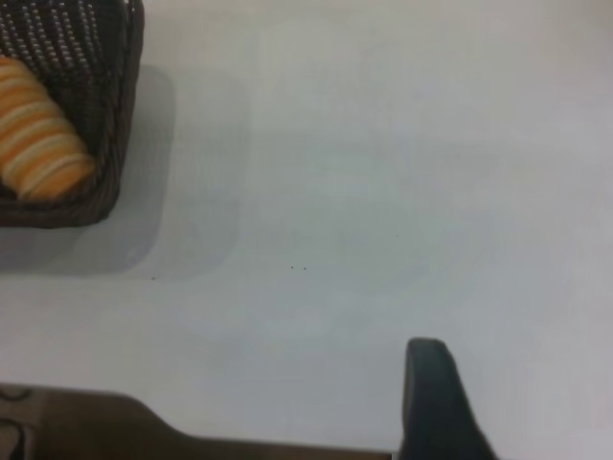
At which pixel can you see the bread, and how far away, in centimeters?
[38, 134], 42.1 centimeters

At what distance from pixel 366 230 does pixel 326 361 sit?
110mm

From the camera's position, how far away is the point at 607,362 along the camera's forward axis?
42.3 centimetres

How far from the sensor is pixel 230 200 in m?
0.475

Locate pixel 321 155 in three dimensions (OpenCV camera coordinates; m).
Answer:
(0.016, -0.067, 0.494)

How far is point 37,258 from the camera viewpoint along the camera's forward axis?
0.451 m

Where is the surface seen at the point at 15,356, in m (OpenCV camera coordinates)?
(-0.204, 0.087, 0.419)

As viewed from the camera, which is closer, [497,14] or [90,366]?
[90,366]

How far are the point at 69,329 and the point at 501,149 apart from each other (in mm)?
373

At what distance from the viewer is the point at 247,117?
509 mm

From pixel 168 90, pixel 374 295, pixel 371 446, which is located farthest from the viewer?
pixel 168 90

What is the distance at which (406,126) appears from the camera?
0.507 meters

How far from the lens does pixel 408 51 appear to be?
0.541m

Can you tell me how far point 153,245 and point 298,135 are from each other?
0.505 ft

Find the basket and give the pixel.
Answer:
(122, 114)

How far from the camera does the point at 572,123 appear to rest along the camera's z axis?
1.667 ft

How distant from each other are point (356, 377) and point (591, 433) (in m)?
0.164

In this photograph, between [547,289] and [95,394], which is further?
[547,289]

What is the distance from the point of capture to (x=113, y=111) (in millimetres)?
384
